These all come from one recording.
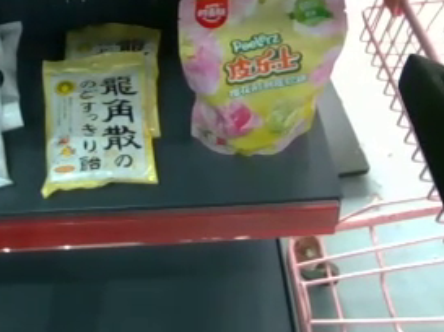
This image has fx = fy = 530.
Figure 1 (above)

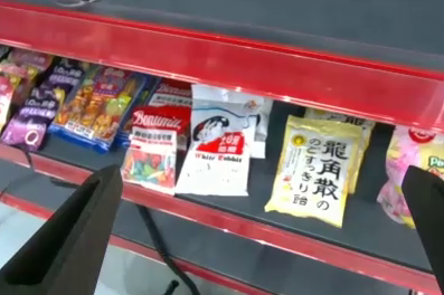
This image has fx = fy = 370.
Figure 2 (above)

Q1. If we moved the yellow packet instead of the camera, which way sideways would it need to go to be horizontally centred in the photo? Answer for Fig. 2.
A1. left

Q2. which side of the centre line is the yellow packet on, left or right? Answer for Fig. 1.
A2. left

